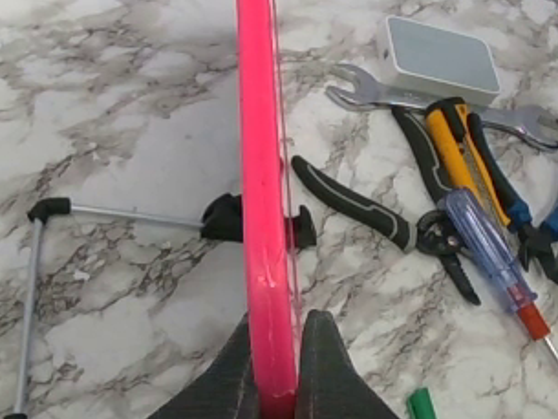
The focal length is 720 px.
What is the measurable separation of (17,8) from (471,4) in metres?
0.426

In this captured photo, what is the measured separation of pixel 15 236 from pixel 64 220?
0.030m

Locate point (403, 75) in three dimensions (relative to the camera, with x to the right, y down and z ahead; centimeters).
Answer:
(10.1, -10.8, 58.0)

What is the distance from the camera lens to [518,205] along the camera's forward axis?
53.4cm

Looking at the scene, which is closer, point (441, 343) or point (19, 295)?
point (19, 295)

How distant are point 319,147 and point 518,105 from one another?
223mm

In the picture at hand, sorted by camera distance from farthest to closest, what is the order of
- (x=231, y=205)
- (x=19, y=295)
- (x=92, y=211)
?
(x=231, y=205), (x=92, y=211), (x=19, y=295)

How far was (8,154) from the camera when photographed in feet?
1.452

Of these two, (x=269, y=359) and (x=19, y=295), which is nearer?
(x=269, y=359)

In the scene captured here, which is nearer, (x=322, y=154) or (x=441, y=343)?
(x=441, y=343)

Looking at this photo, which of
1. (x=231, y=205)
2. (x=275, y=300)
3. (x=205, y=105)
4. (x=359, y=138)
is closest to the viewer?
(x=275, y=300)

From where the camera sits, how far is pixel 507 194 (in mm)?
540

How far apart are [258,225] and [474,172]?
471 millimetres

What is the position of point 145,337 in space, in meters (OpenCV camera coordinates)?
(-0.074, 0.072, 0.403)

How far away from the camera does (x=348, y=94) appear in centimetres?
56.8

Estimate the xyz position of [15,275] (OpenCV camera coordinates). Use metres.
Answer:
(-0.144, 0.036, 0.400)

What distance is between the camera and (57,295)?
40.0 cm

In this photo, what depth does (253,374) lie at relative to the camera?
0.106m

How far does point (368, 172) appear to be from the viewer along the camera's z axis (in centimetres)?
53.2

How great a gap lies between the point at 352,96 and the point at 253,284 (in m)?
0.482

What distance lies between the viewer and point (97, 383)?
38.0cm

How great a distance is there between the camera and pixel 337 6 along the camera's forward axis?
635mm

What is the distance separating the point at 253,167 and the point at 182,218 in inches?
13.74
